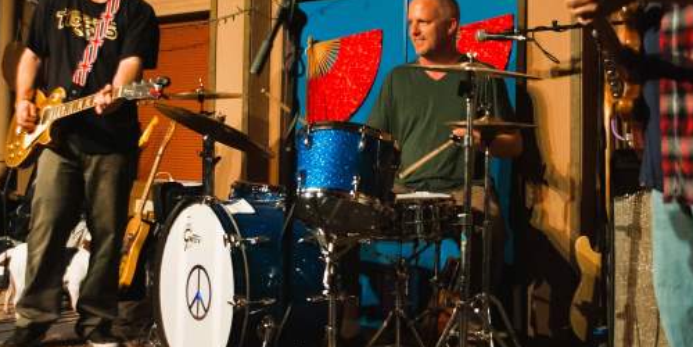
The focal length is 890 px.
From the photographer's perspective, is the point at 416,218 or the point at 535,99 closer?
the point at 416,218

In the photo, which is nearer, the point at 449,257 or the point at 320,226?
the point at 320,226

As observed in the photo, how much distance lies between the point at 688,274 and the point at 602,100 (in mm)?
2694

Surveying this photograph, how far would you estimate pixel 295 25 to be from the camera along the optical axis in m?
2.72

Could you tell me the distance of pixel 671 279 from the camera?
2581 mm

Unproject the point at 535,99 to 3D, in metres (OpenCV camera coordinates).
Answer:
(1.14, -0.45, 5.28)

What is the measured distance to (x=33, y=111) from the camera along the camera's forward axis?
4.80m

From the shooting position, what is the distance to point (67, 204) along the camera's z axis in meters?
4.82

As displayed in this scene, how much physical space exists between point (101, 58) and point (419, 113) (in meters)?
1.75

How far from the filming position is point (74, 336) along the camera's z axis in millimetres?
5365

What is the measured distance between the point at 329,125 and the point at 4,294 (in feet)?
14.2

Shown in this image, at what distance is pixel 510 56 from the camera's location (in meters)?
5.55

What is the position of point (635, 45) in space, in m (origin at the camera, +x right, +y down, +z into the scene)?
(0.84, -0.37, 2.54)

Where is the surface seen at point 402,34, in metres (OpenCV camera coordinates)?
(0.40, -0.99, 6.24)

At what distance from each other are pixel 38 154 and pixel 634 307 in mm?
3228

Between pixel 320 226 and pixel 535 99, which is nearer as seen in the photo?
pixel 320 226

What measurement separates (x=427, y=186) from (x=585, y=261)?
979mm

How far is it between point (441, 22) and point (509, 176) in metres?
1.04

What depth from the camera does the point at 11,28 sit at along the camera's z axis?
963 centimetres

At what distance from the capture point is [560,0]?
16.9 ft

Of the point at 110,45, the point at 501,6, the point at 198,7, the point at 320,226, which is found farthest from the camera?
the point at 198,7

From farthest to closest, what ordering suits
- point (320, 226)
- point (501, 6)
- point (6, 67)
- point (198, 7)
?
point (6, 67), point (198, 7), point (501, 6), point (320, 226)

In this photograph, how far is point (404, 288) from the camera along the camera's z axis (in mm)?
4336
